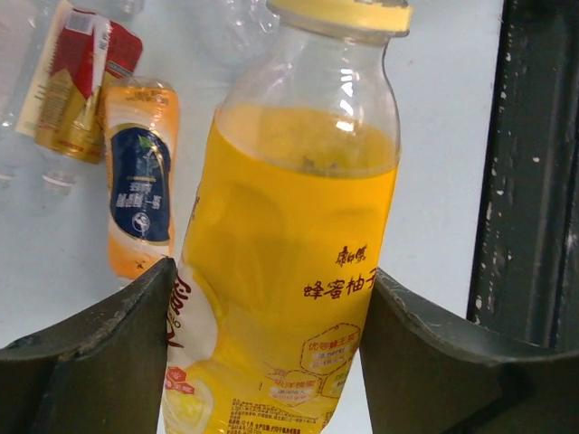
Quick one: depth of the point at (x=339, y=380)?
Around 5.0 in.
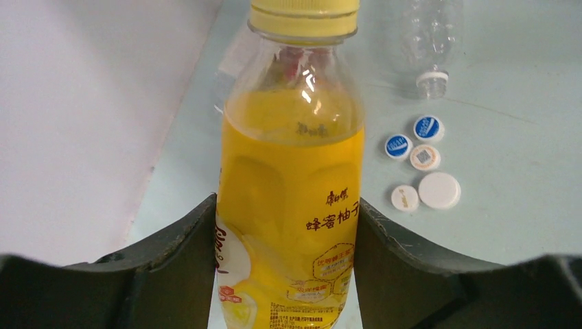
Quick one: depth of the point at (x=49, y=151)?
Around 21.3 in.
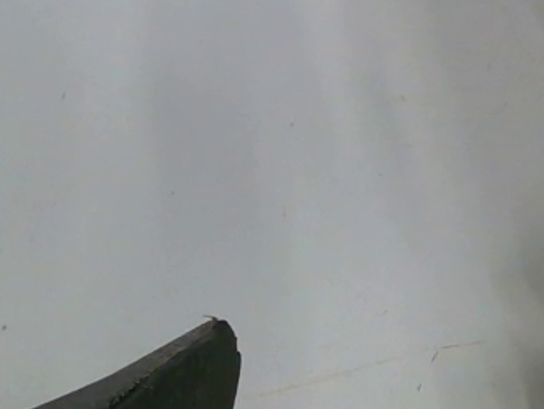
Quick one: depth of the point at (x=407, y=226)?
Around 16.3 in.
